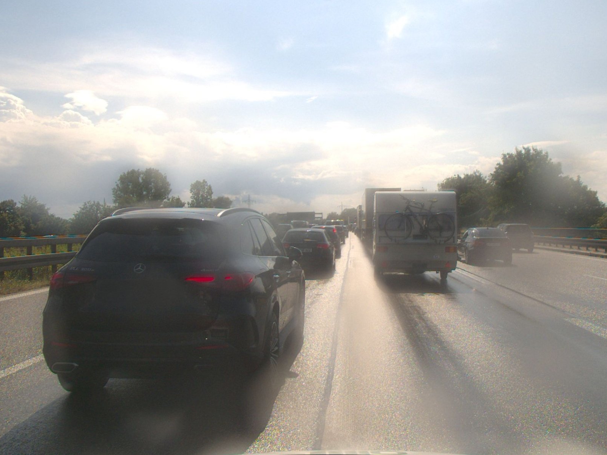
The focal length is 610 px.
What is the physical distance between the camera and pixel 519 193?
6332 centimetres

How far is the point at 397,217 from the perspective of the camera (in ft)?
52.4

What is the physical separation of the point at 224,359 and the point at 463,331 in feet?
16.7

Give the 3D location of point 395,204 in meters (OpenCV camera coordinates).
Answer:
(2.41, -0.56, 15.96)

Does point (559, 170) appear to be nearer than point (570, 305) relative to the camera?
No

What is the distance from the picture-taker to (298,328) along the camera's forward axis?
8096 millimetres

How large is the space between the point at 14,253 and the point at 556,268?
17095mm

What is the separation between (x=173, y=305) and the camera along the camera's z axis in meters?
4.65

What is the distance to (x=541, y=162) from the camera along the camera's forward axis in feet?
194

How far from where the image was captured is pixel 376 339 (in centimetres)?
808

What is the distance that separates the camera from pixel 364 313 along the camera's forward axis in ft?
34.5

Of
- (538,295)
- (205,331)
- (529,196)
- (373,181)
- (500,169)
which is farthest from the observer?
(500,169)

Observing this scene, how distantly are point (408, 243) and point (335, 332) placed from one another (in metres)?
7.34

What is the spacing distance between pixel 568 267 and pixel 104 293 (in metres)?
20.4

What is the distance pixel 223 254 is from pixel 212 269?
204 mm

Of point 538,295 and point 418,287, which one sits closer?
point 538,295

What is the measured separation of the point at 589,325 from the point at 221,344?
675 cm

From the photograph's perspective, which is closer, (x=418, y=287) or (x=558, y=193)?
(x=418, y=287)

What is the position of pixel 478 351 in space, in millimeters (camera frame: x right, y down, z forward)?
(2104, 1426, 7303)

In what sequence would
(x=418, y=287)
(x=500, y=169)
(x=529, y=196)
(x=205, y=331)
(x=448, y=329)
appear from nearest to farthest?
(x=205, y=331) → (x=448, y=329) → (x=418, y=287) → (x=529, y=196) → (x=500, y=169)

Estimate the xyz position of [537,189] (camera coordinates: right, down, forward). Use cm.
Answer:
(2368, -366, 6124)

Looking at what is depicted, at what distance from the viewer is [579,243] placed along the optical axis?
118 ft

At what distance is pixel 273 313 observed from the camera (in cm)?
519
